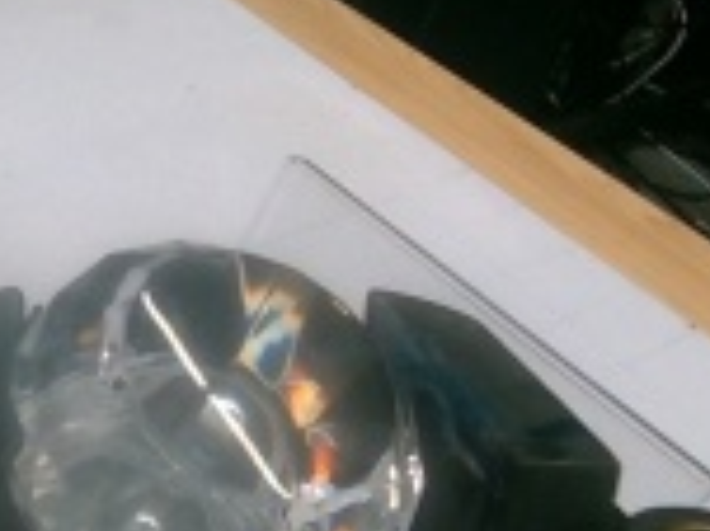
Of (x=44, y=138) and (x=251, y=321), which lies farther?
(x=44, y=138)

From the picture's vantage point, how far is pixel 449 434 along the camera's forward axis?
87 mm

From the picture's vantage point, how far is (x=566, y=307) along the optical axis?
0.440 metres

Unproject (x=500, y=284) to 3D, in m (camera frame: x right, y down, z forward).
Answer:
(0.056, 0.008, 0.440)

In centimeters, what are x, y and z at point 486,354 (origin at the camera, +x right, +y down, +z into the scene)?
(1.1, 0.8, 9.6)

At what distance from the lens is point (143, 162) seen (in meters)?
0.439

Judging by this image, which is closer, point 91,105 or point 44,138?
point 44,138

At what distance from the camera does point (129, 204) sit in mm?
412

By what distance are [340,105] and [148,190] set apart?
13.3cm

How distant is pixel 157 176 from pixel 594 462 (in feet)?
1.218

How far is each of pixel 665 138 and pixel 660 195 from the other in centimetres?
16.4

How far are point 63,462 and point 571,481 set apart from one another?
0.038 metres

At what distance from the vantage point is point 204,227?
41.5cm

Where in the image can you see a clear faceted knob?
(209,439)

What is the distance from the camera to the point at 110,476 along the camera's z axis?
0.258 feet

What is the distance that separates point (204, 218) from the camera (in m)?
0.419

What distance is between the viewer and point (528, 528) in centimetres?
8.0
